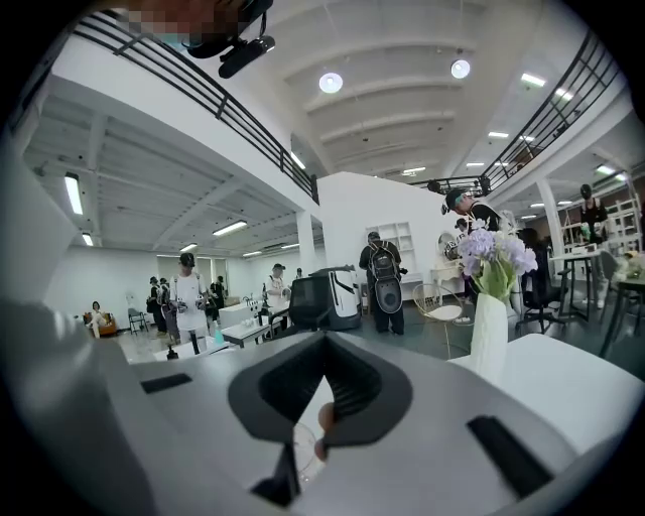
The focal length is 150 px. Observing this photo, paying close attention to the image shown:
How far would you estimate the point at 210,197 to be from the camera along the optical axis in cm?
230.0

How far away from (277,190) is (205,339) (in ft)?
7.525

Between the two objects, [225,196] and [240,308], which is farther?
[240,308]

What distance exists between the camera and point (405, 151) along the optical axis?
20.576 ft

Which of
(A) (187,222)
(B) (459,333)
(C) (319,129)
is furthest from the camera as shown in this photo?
(C) (319,129)

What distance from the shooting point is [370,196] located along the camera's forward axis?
3.784 metres

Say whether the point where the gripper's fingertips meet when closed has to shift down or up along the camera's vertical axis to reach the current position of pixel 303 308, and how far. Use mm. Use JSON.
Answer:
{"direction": "down", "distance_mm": 542}

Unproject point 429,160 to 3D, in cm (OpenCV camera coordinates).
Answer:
(591.2, -544.4, 676.1)

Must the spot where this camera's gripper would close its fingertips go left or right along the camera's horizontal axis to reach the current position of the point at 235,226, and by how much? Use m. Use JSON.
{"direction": "left", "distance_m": 2.141}

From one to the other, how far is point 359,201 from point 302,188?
1546 millimetres

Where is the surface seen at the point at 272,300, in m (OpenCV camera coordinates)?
(-1.074, 0.900, 2.934)

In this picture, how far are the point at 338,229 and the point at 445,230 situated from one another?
2803mm

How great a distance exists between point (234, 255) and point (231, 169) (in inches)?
250.82

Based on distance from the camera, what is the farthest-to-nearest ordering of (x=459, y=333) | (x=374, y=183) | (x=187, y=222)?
(x=374, y=183) > (x=187, y=222) > (x=459, y=333)

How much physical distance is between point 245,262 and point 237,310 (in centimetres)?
440.0

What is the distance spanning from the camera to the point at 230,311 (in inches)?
144.36

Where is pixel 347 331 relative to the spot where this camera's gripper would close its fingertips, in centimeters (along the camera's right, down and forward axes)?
(38.5, 124.2, 236.8)

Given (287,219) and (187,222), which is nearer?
(187,222)

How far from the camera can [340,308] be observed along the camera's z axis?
2474mm

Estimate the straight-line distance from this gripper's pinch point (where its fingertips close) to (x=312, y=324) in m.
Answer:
1.587

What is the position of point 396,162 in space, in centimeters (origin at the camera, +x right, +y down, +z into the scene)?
(390.8, -517.0, 713.3)

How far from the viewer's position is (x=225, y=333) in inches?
57.13

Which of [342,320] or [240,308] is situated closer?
[342,320]

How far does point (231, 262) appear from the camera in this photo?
6.975 meters

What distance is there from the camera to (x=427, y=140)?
5.378 meters

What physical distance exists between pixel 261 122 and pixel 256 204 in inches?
72.97

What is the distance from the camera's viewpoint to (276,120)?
3.083 m
